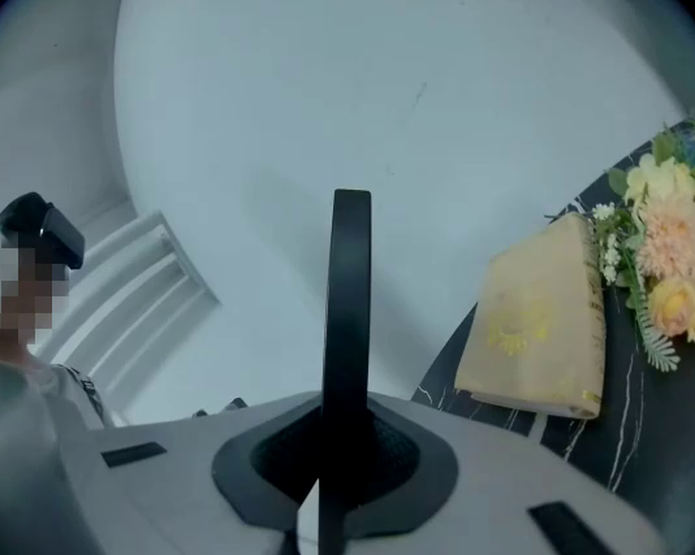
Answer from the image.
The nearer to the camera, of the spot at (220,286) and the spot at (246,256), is the spot at (246,256).
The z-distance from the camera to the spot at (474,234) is 353 millimeters.
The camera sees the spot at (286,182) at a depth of 458 millimeters.
